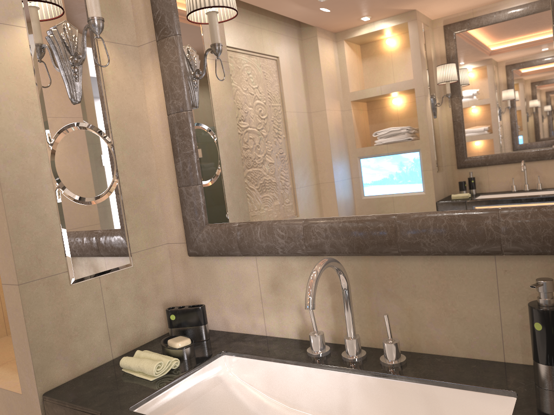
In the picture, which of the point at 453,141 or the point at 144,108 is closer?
the point at 453,141

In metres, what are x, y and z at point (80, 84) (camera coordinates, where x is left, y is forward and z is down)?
(0.54, 1.33, -0.34)

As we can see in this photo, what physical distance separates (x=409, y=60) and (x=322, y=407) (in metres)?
0.83

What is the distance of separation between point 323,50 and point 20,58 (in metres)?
0.76

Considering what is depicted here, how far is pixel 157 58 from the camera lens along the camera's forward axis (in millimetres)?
1489

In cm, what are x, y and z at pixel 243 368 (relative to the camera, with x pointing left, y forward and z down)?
(9, 130, 44)

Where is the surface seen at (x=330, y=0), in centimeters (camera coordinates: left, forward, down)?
(-13, 113, -49)

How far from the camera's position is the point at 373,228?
1.14m

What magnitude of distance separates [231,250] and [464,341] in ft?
2.16

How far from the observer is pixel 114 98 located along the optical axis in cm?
144

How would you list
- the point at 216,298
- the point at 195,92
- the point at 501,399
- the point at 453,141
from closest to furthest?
the point at 501,399 → the point at 453,141 → the point at 195,92 → the point at 216,298

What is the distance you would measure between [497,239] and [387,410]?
17.5 inches

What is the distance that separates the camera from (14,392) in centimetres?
126

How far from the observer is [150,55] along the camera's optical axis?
59.2 inches

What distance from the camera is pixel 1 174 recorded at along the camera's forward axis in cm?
116

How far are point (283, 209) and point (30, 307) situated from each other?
0.68 meters

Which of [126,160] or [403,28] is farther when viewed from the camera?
[126,160]

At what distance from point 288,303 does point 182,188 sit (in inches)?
18.6

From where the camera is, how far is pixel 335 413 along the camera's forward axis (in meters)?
1.13

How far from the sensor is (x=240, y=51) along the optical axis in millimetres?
1293

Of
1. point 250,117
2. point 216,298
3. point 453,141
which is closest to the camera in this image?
point 453,141

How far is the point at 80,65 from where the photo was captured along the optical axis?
1.30m

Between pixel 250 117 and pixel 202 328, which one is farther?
pixel 202 328
